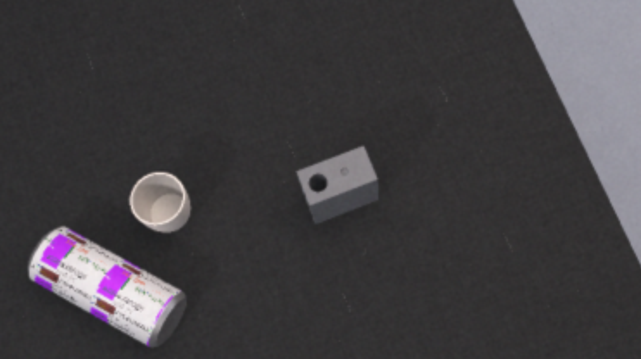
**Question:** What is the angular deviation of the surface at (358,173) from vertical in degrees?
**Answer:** 90

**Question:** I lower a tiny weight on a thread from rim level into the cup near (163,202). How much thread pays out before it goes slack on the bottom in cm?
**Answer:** 5

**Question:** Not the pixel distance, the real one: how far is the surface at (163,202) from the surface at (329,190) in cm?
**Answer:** 17

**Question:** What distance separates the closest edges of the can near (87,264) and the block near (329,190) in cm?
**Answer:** 13

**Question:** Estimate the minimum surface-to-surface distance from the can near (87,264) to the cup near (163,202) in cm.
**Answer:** 3

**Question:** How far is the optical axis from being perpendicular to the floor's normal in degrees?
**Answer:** 73

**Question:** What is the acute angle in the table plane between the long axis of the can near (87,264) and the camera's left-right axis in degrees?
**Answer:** 29

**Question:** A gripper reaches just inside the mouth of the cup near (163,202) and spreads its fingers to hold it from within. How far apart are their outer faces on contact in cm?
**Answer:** 4

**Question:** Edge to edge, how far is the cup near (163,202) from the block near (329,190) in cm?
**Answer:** 10

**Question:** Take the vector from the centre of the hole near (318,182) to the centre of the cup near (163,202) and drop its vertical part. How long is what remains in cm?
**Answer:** 14

